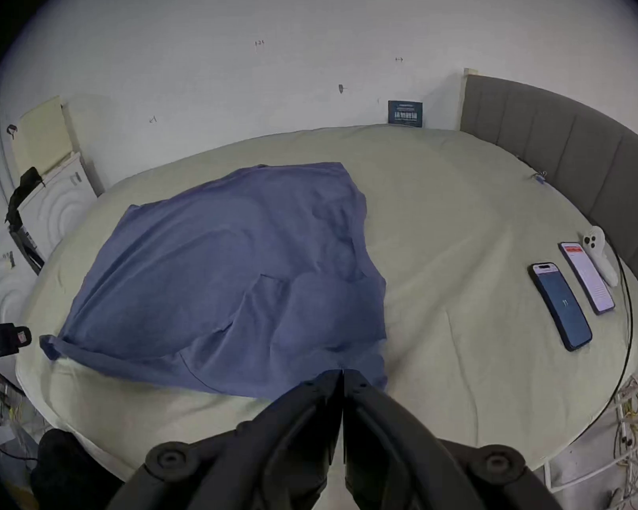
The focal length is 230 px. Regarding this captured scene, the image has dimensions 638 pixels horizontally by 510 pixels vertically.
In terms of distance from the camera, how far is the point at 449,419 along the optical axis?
0.462 feet

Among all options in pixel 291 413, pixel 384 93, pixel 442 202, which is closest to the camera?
pixel 291 413

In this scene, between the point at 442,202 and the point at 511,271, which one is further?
the point at 442,202

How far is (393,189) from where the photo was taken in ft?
1.374

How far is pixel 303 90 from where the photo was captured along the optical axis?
0.856m

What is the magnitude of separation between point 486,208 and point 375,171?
0.257 metres

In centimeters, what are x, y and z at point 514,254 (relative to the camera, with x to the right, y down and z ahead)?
(30.5, -0.8, 26.3)

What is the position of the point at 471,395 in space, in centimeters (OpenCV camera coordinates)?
(14.3, 13.2, 15.1)

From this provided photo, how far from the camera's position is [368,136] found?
0.729 meters

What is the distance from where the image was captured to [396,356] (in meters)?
0.197

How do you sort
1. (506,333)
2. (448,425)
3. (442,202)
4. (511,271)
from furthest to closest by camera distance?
(442,202), (511,271), (506,333), (448,425)

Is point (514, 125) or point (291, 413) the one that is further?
point (514, 125)

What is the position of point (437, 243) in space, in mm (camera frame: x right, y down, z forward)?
(173, -20, 301)

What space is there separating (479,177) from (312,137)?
1.945 ft

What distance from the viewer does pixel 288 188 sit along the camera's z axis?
15.76 inches

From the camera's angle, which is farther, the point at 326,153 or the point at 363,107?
the point at 363,107

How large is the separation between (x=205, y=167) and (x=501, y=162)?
3.176 ft

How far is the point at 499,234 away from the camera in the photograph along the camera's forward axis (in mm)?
294

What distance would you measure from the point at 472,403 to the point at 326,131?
0.965 meters

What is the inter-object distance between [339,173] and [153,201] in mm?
570

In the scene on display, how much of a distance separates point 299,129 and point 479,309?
1.053 metres

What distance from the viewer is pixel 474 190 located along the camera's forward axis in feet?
1.292

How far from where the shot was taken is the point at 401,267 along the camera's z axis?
27.8 centimetres
